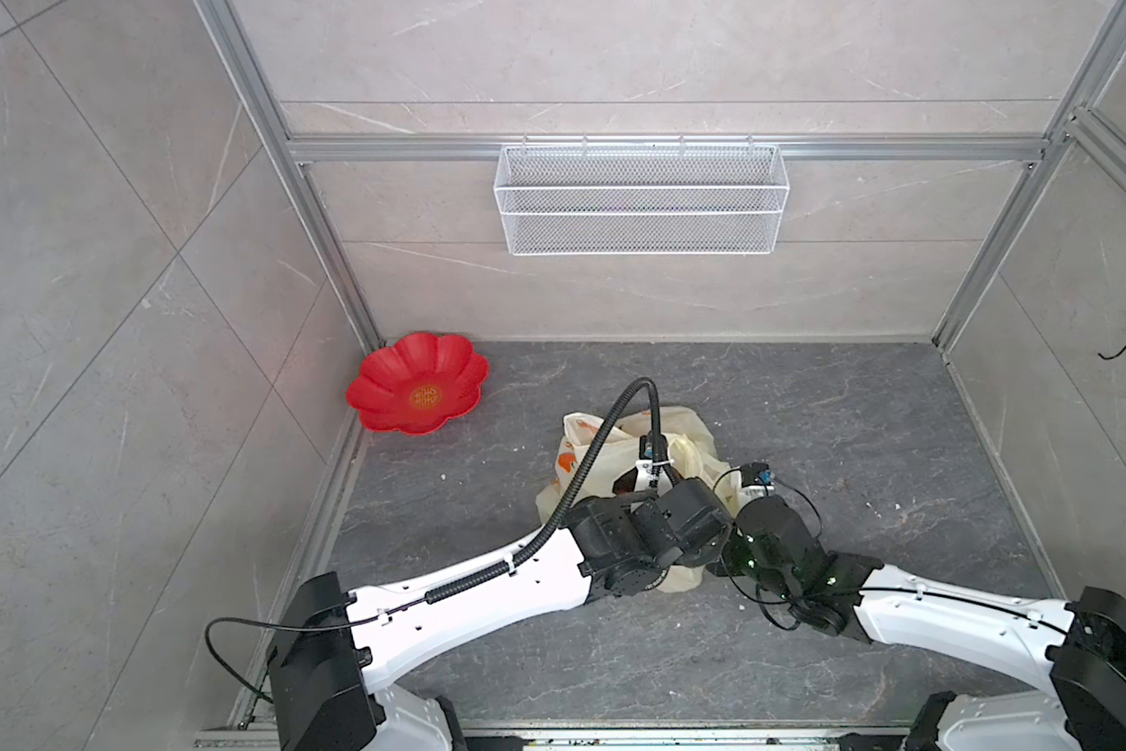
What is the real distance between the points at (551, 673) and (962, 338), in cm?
102.2
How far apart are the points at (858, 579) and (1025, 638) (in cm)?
16.4
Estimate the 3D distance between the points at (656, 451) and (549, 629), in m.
0.38
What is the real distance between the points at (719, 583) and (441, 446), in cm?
54.0
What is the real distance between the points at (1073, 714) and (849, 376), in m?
0.79
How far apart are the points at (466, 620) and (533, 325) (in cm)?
87.2
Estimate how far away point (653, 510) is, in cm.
56.7
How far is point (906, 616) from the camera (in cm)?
55.4
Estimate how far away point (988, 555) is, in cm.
93.7
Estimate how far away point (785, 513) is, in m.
0.65
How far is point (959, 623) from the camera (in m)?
0.52
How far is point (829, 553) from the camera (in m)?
0.68
